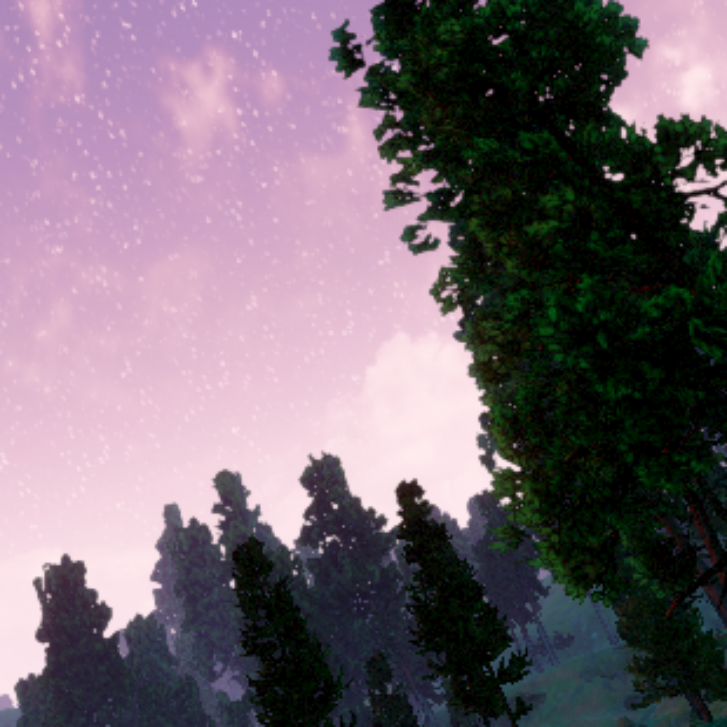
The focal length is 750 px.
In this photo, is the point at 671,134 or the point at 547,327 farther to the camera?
the point at 671,134

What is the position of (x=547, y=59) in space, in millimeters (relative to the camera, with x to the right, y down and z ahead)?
(2872, -4810, 11890)

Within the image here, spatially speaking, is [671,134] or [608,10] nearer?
[671,134]

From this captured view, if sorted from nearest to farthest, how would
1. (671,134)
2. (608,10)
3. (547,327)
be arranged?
(547,327), (671,134), (608,10)

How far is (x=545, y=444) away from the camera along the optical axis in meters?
9.92

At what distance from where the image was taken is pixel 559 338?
830 centimetres

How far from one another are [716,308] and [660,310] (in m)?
0.58

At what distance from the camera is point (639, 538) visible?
42.6 ft

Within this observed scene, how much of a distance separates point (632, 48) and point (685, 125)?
3114 mm

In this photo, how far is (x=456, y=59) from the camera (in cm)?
1113

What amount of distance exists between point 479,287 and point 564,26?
4.25 metres

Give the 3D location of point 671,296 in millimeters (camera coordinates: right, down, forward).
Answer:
(3420, -768, 8562)

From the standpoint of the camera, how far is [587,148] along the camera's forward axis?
11.4 m

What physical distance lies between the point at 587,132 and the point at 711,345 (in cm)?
455

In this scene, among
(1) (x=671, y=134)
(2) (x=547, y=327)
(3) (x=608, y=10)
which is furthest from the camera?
(3) (x=608, y=10)

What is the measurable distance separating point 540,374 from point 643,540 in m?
3.63

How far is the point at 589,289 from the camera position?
8.12 metres

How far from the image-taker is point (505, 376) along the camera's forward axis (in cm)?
1448

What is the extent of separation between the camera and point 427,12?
46.2 feet

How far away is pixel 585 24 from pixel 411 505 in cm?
3685

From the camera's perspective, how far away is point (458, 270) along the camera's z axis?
13.7 meters

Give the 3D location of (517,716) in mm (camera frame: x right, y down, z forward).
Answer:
(9275, 21467, 46954)
